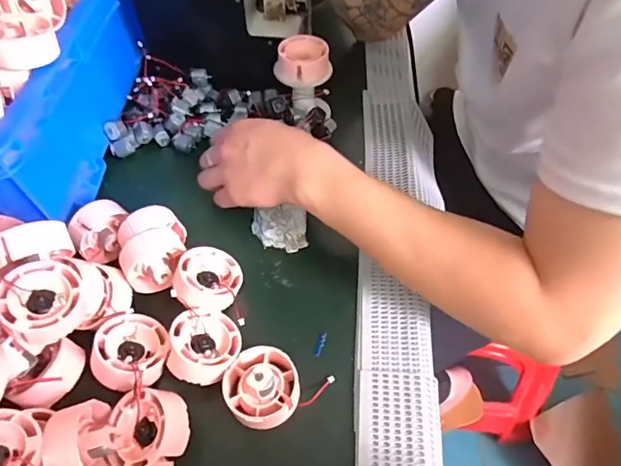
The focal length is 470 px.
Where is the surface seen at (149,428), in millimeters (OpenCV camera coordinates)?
(-111, 135, 323)

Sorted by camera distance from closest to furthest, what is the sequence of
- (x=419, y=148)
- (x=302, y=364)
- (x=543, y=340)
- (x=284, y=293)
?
(x=543, y=340)
(x=302, y=364)
(x=284, y=293)
(x=419, y=148)

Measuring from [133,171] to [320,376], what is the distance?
32.9cm

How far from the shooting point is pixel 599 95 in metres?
0.256

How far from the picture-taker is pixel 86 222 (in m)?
0.409

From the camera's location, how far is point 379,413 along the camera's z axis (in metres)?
0.343

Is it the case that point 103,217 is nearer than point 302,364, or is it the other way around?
point 302,364

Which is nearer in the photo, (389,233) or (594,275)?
(594,275)

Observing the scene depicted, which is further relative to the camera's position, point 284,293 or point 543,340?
point 284,293

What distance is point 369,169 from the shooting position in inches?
19.95

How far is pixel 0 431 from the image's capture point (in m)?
0.289

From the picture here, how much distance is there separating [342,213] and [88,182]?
0.266 meters

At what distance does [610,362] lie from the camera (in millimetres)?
1068

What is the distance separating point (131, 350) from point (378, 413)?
193 mm

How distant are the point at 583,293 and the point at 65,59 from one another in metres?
0.457

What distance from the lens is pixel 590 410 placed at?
0.906 metres

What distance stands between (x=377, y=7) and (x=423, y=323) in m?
0.409

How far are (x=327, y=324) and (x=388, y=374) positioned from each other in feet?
0.216

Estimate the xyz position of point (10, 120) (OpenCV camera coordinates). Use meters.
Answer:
(-0.230, -0.087, 0.359)

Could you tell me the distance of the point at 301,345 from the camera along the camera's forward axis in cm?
38.5

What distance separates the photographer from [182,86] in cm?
54.8

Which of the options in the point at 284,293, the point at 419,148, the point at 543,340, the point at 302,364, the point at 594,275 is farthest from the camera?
the point at 419,148

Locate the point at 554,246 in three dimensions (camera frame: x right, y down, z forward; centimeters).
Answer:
(15.7, 0.9, 30.2)
